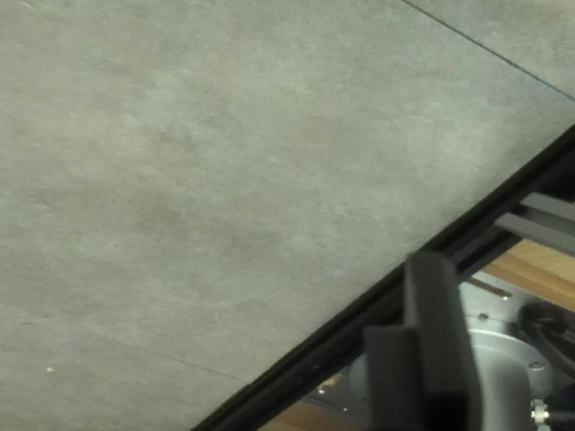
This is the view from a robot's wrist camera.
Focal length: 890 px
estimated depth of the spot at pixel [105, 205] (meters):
0.449
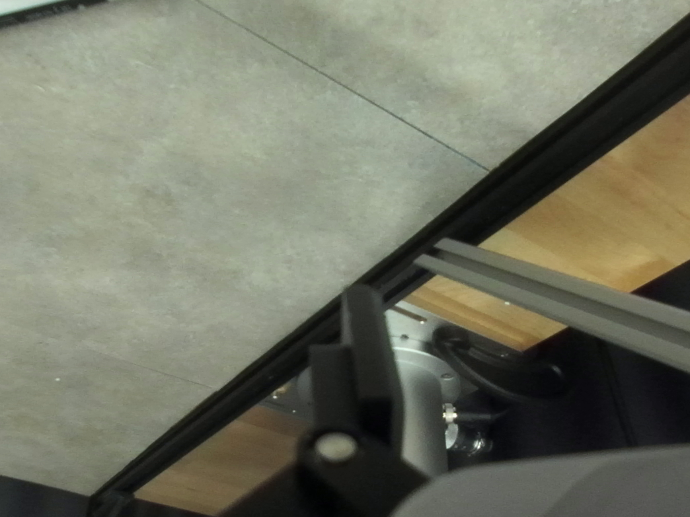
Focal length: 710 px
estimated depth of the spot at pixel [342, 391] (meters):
0.123
